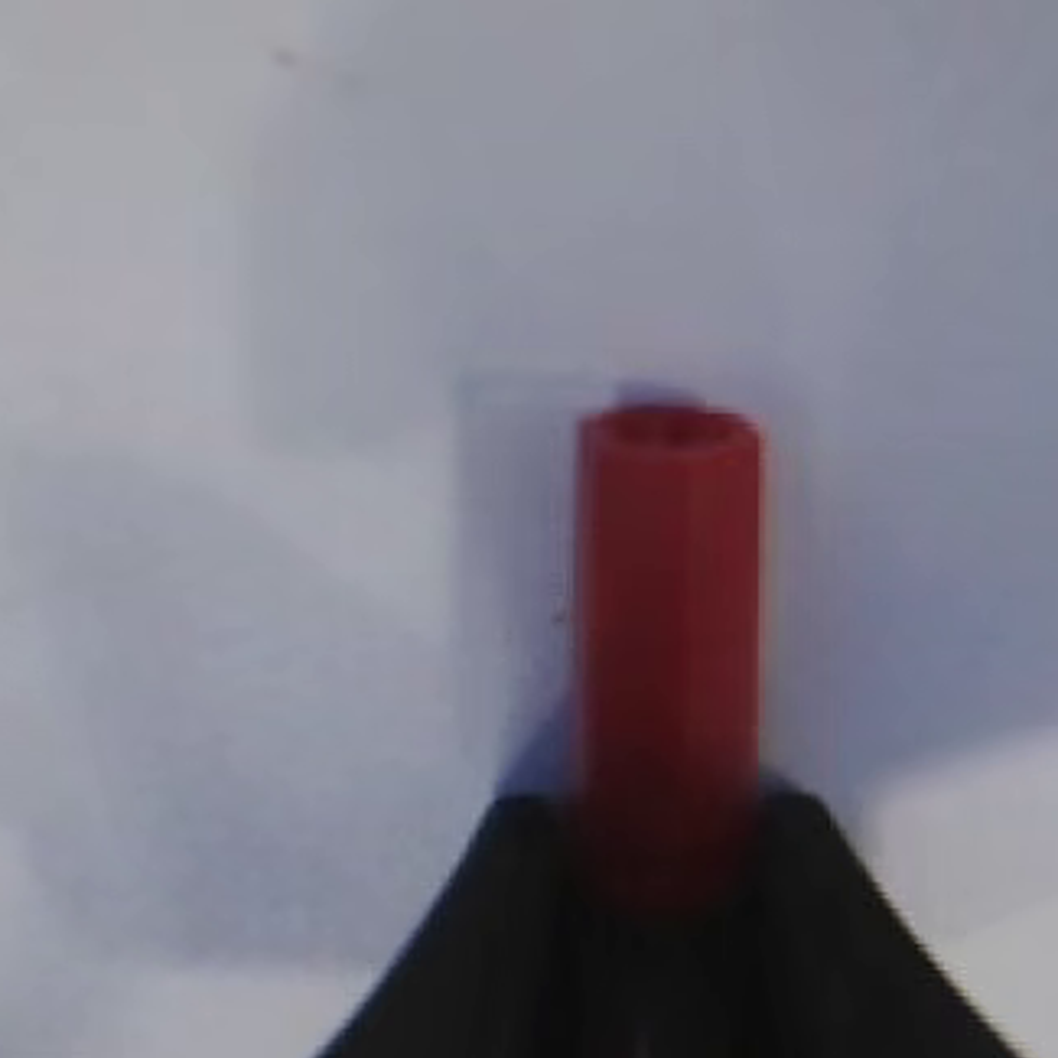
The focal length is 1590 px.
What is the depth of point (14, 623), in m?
0.115
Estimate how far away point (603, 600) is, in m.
0.106
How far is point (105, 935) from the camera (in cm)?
12.4
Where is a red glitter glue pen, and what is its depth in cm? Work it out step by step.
Pixel: (672, 473)
Endpoints: (576, 877), (732, 880)
Size in the image = √((732 − 576)² + (880 − 877)²) = 156 px
True size ≈ 1.1 cm
Depth = focal length × true size / size in the image = 1590 × 1.1 / 156 = 11.2 cm
